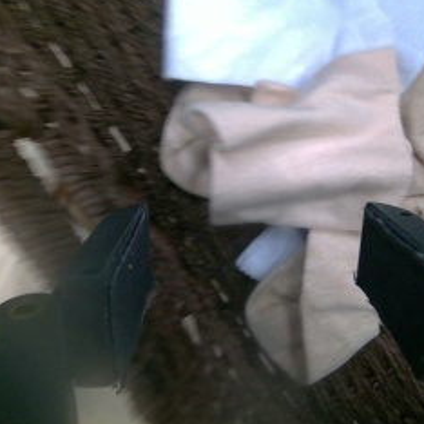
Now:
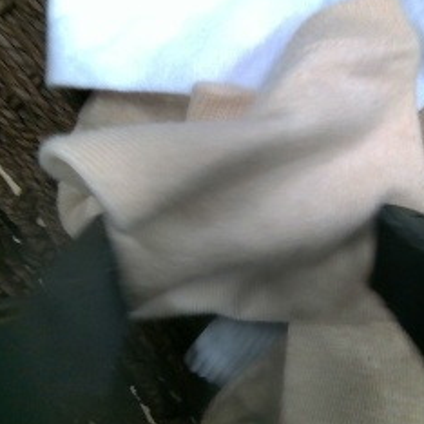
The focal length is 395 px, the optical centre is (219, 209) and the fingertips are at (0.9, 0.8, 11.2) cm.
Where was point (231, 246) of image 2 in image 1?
[277, 175]
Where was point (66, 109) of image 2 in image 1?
[166, 95]
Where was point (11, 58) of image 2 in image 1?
[132, 61]
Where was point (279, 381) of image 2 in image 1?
[301, 272]
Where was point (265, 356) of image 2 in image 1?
[291, 258]
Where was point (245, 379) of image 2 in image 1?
[277, 274]
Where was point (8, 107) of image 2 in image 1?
[129, 92]
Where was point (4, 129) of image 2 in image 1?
[124, 106]
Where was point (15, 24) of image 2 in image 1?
[137, 39]
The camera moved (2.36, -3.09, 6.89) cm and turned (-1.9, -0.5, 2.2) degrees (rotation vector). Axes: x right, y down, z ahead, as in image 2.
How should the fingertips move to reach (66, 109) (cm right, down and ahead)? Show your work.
Match in image 1: (166, 95)
Lens distortion: small
With the camera's turn undone = (166, 95) rotated by (1.9, 0.5, -2.2) degrees = (164, 83)
Shift in x = 164 - 66 = 98 px
Pixels from centre = 164 - 219 = -55 px
Depth = (focal length * move right - pixels from centre * move ahead) / shift = (395 * 2.36 - (-55) * 6.89) / 98 = (932.2 - (-378.95)) / 98 = 1311.15 / 98 = 13.4 cm
Right of the camera = (x - centre x) * depth / focal length = (66 - 219) * 13.4 / 395 = -5.2 cm
Down from the camera = (y - centre y) * depth / focal length = (109 - 209) * 13.4 / 395 = -3.4 cm
Offset = (right, down, depth) - fingertips = (-5.2, -3.4, 13.4) - (0.9, 0.8, 11.2) = (-6.1, -4.2, 2.2) cm
Between the fingers? no
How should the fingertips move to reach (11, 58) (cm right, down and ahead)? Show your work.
Match in image 1: (132, 61)
Lens distortion: small
With the camera's turn undone = (132, 61) rotated by (1.9, 0.5, -2.2) degrees = (129, 50)
Shift in x = 129 - 11 = 118 px
Pixels from centre = 129 - 219 = -90 px
Depth = (focal length * move right - pixels from centre * move ahead) / shift = (395 * 2.36 - (-90) * 6.89) / 118 = (932.2 - (-620.1)) / 118 = 1552.3 / 118 = 13.2 cm
Right of the camera = (x - centre x) * depth / focal length = (11 - 219) * 13.2 / 395 = -7.0 cm
Down from the camera = (y - centre y) * depth / focal length = (58 - 209) * 13.2 / 395 = -5.0 cm
Offset = (right, down, depth) - fingertips = (-7.0, -5.0, 13.2) - (0.9, 0.8, 11.2) = (-7.9, -5.8, 2.0) cm
Between the fingers? no
